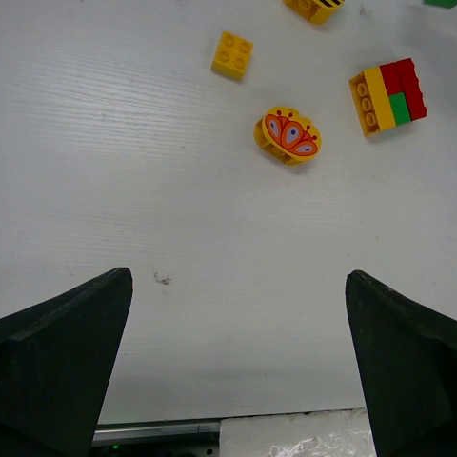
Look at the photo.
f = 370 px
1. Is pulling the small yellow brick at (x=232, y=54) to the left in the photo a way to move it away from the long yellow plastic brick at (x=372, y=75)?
yes
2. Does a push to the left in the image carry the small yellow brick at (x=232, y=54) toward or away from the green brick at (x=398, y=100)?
away from
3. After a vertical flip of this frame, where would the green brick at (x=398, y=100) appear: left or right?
right
